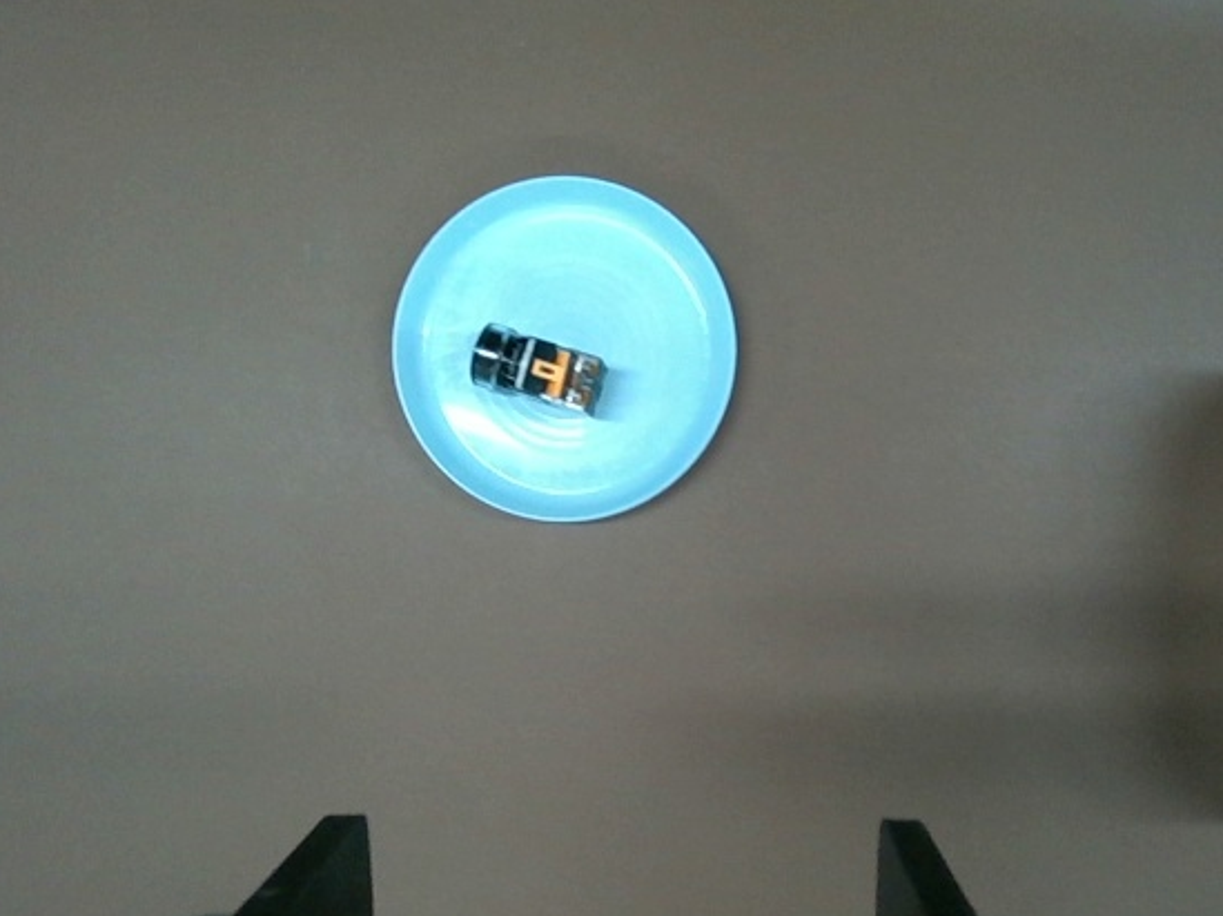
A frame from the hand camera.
the light blue plate real width - 18.6 cm
